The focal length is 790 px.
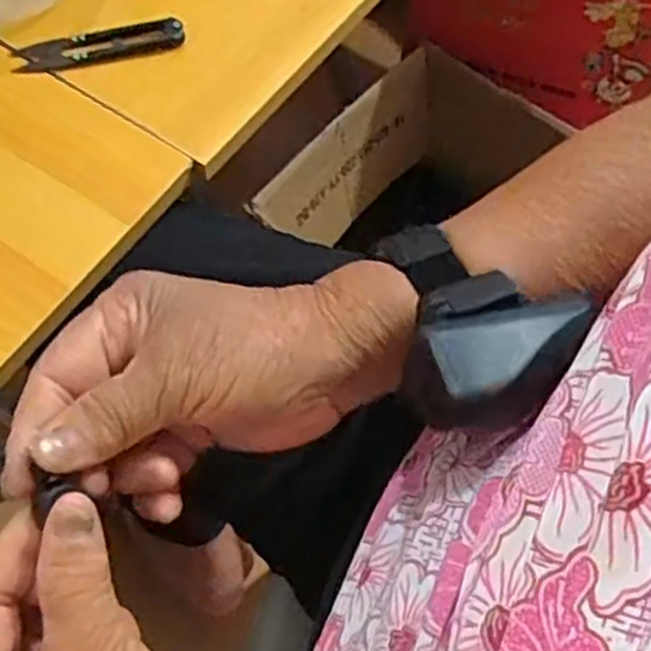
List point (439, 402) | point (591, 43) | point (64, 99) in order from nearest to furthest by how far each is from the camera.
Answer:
1. point (439, 402)
2. point (64, 99)
3. point (591, 43)

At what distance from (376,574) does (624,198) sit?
0.17 m

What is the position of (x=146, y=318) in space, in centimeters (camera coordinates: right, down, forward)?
(-6.4, -0.3, 28.2)

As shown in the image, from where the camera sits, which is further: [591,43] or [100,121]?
[591,43]

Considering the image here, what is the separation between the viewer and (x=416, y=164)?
1011 millimetres

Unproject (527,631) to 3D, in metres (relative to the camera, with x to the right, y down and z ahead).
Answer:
(0.051, 0.078, 0.199)

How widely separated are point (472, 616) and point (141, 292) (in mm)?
157

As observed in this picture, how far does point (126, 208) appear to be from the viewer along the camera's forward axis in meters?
0.43

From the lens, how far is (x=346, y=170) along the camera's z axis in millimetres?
891

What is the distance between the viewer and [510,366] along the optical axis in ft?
0.85

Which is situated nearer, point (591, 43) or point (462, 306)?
point (462, 306)

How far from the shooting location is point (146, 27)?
48.2cm

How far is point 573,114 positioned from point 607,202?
0.70 m

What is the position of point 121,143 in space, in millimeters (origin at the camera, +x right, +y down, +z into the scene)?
(-116, -104, 451)

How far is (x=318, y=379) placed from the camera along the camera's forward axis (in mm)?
279

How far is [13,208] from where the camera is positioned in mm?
428

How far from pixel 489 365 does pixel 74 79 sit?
0.33m

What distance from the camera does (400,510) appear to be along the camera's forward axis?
304 millimetres

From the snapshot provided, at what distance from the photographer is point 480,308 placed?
26.9 cm

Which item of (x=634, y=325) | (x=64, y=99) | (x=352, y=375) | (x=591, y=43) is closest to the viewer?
(x=634, y=325)

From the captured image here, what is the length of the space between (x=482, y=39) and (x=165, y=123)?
53.5 cm

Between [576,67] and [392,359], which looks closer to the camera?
[392,359]

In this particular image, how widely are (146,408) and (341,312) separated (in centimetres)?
7.6
